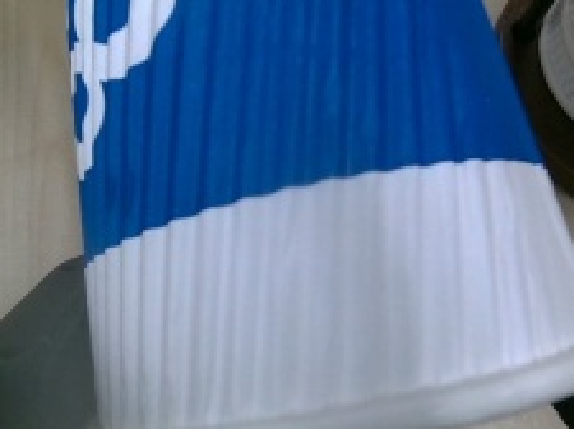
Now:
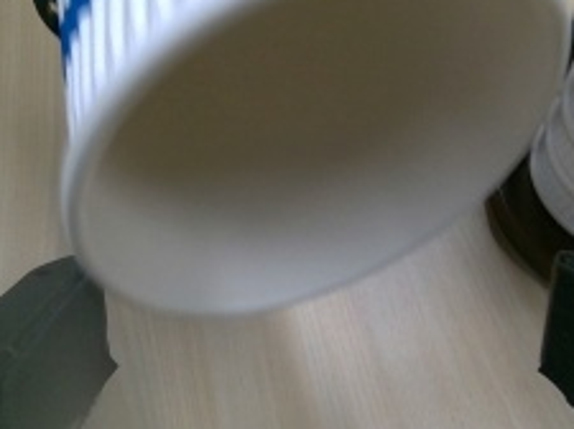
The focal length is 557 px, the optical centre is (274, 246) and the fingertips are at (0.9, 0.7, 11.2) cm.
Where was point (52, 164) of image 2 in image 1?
[2, 29]
